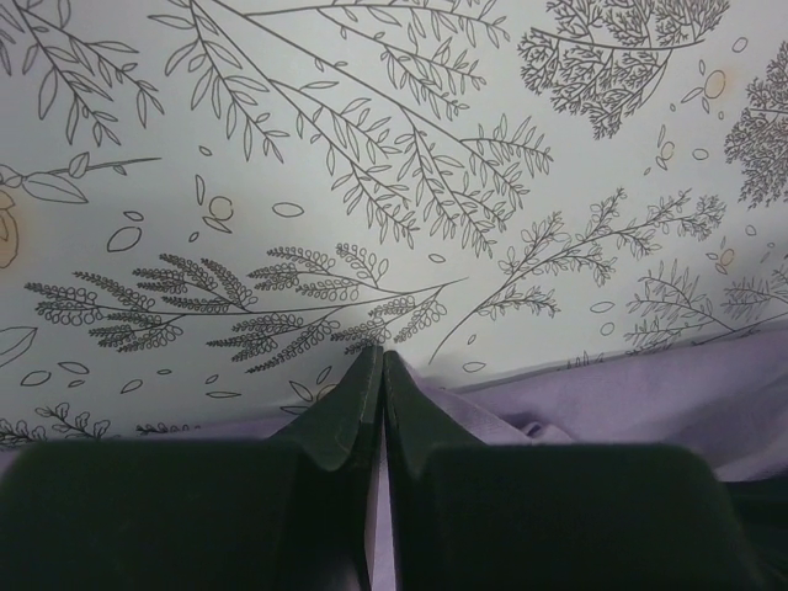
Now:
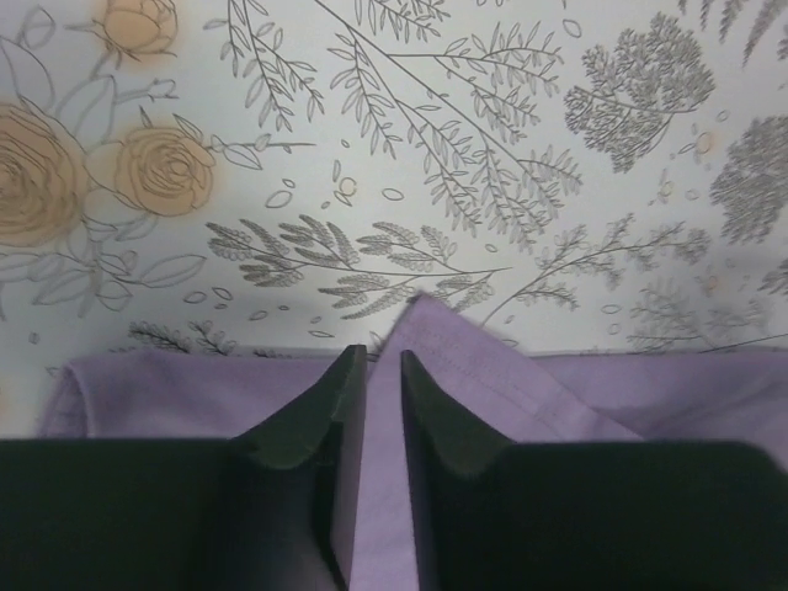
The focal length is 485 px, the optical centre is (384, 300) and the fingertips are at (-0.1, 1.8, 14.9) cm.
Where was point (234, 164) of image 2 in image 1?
[44, 200]
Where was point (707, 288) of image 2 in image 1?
[722, 265]
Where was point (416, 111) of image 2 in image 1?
[303, 92]
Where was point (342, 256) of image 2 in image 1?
[232, 298]
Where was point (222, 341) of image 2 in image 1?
[89, 423]
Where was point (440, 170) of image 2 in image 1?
[351, 168]
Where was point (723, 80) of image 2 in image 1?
out of view
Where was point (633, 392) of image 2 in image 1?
[633, 402]
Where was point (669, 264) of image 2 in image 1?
[673, 243]
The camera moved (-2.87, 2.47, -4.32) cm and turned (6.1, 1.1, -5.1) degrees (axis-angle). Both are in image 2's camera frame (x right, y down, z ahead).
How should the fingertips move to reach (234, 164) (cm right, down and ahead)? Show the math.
Same point in image 1: (44, 200)
Lens distortion: small
Corrected for the turn = (44, 200) rotated by (-6.1, -1.1, 5.1) degrees = (45, 222)
Shift in x = 45 − 234 = -189 px
Pixels from centre = 45 − 384 = -339 px
Depth = (focal length × move right − pixels from centre × move ahead) ÷ shift = (485 × (-2.87) − (-339) × (-4.32)) ÷ (-189) = (-1391.95 − 1464.48) ÷ (-189) = -2856.43 ÷ (-189) = 15.1 cm
Right of the camera = (x − centre x) × depth ÷ focal length = (234 − 384) × 15.1 ÷ 485 = -4.7 cm
Down from the camera = (y − centre y) × depth ÷ focal length = (164 − 300) × 15.1 ÷ 485 = -4.2 cm
Offset = (right, down, depth) − fingertips = (-4.7, -4.2, 15.1) − (-0.1, 1.8, 14.9) = (-4.6, -6.0, 0.2) cm
Between the fingers? no
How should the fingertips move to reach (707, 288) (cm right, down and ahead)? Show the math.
Same point in image 1: (722, 265)
Lens distortion: small
Corrected for the turn = (722, 265) rotated by (-6.1, -1.1, 5.1) degrees = (708, 346)
Shift in y = 346 − 288 = 58 px
Pixels from centre = 346 − 300 = 46 px
Depth = (focal length × move down − pixels from centre × move ahead) ÷ shift = (485 × 2.47 − 46 × (-4.32)) ÷ 58 = (1197.95 − (-198.72)) ÷ 58 = 1396.67 ÷ 58 = 24.1 cm
Right of the camera ≈ 16.3 cm
Down from the camera ≈ -0.6 cm
Offset = (right, down, depth) − fingertips = (16.3, -0.6, 24.1) − (-0.1, 1.8, 14.9) = (16.4, -2.4, 9.2) cm
Between the fingers? no
